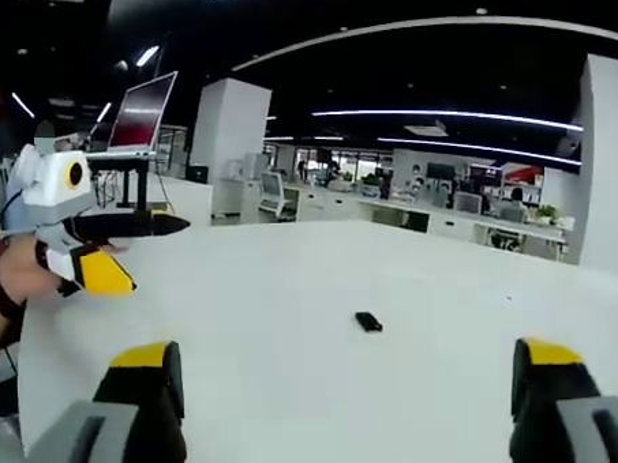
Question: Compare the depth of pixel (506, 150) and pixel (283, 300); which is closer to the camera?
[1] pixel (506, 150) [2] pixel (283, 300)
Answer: [2] pixel (283, 300)

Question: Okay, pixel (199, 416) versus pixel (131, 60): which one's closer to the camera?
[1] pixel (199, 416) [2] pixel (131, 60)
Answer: [1] pixel (199, 416)

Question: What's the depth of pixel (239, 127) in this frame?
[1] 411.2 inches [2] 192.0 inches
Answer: [2] 192.0 inches

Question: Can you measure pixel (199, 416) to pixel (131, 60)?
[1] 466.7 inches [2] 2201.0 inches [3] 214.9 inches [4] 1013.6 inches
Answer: [3] 214.9 inches

